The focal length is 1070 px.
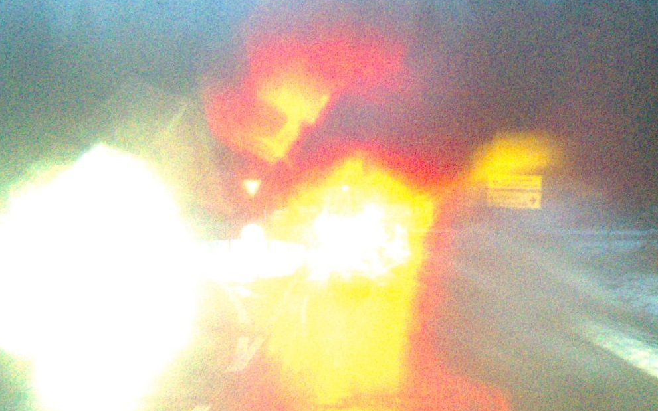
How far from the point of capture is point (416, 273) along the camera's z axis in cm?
2339

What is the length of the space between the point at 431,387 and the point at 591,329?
20.0 ft

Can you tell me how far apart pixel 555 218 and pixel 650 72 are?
1406cm

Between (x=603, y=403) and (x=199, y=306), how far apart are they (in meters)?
22.3

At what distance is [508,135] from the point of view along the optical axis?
43446 mm

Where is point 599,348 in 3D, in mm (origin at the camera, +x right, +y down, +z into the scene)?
(3498, 1756, 13635)

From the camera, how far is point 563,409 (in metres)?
9.01

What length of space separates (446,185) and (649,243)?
9.67m

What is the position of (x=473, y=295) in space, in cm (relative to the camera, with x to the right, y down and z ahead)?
(592, 353, 4365)

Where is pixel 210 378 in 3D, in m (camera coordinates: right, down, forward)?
(-1.20, 1.68, 10.98)

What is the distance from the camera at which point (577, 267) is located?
119 ft

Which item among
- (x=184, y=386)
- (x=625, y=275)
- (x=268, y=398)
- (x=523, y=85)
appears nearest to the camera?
(x=268, y=398)

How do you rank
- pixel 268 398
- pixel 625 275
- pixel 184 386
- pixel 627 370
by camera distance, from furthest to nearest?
pixel 625 275, pixel 627 370, pixel 184 386, pixel 268 398

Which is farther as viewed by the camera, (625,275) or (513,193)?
(513,193)

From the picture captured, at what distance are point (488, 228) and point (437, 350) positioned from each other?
3064 cm

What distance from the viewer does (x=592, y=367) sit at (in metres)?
11.6

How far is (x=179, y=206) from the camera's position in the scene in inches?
1212

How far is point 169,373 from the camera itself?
11.4 m

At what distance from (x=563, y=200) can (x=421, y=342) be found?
3007 centimetres

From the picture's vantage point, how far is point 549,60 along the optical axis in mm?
42890

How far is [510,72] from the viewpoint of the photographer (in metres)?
43.2

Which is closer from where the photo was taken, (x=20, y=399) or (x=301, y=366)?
(x=20, y=399)

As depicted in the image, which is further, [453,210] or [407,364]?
[453,210]
